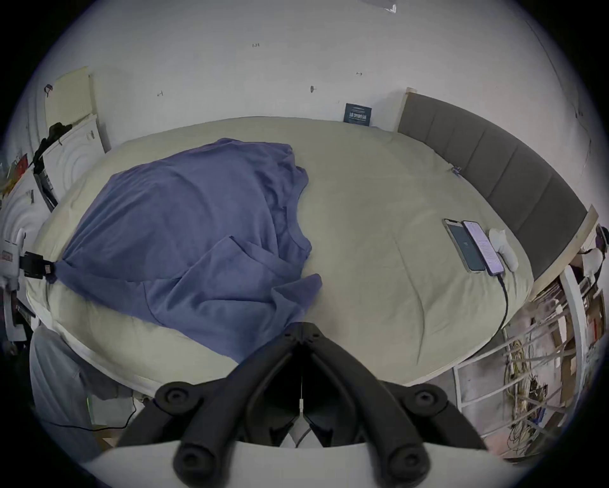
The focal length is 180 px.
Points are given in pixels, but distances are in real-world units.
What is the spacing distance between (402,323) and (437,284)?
0.102 meters

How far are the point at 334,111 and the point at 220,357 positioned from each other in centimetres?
124.9

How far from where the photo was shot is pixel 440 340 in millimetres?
180

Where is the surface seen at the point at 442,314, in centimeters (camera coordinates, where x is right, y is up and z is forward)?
(20.5, -10.4, 20.3)

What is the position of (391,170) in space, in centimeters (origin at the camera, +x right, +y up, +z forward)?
(24.9, 21.2, 45.2)

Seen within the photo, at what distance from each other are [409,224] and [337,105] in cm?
99.9

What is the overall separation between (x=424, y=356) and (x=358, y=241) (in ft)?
0.642

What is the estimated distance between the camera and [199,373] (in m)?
0.143

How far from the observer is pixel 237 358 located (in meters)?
0.143

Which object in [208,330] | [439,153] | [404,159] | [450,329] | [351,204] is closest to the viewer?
[208,330]

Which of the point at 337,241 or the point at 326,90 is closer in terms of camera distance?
the point at 337,241

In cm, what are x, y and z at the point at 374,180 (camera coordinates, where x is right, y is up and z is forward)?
(16.8, 15.3, 39.9)

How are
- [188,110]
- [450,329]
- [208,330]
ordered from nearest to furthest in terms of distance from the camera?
1. [208,330]
2. [450,329]
3. [188,110]

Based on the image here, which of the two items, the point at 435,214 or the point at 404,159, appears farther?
the point at 404,159

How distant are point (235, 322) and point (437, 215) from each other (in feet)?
1.457

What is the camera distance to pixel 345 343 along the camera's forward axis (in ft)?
0.596

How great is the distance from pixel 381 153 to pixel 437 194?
243 millimetres

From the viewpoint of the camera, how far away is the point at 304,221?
29.1cm

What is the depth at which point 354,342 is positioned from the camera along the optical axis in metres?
0.183

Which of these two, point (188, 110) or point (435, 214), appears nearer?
point (435, 214)

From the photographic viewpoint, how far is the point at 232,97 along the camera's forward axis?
0.778 m

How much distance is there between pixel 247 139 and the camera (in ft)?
1.733

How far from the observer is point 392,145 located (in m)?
0.627
